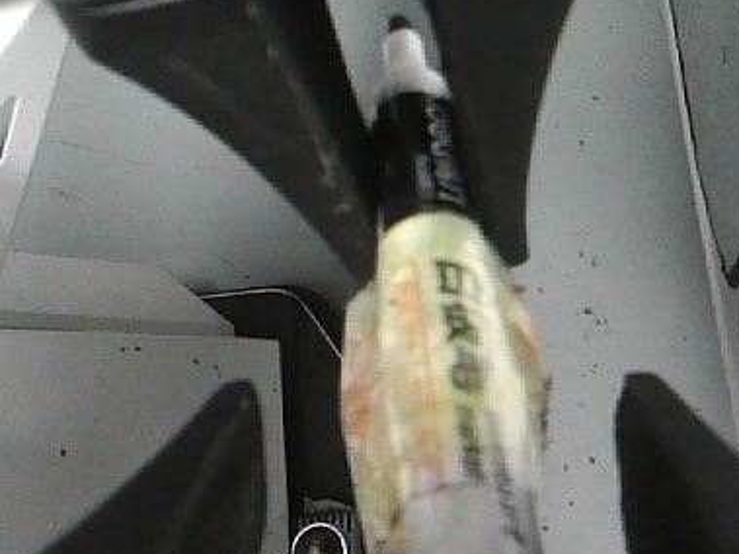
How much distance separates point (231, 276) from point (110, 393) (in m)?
0.481

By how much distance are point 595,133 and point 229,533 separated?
3.495ft

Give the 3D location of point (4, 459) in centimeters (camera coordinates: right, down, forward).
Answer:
(-20.0, 9.9, 56.0)

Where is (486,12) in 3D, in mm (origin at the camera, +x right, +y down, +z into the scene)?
(13, -30, 104)

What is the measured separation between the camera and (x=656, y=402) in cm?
10.3

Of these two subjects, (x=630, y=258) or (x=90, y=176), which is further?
(x=90, y=176)

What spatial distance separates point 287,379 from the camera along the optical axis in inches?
38.07

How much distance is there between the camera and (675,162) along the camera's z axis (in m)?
1.079

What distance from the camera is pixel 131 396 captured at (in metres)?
0.679

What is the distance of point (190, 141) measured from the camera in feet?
3.883

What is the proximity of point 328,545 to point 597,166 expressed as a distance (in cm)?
52.0

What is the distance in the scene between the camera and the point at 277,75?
108 mm

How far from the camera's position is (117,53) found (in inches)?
4.06

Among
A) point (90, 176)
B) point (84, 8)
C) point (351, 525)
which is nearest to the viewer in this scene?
point (84, 8)

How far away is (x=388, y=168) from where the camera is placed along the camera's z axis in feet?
0.465

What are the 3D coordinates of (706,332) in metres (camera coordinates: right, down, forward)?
(0.367, 0.061, 1.027)

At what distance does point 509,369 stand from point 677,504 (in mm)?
35

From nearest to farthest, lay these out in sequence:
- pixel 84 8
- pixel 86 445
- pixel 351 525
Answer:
1. pixel 84 8
2. pixel 86 445
3. pixel 351 525

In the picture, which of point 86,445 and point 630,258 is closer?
point 86,445

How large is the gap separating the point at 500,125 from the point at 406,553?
2.09 inches

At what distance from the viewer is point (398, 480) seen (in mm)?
113

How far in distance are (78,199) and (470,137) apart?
1.118 metres

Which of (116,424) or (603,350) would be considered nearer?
(116,424)
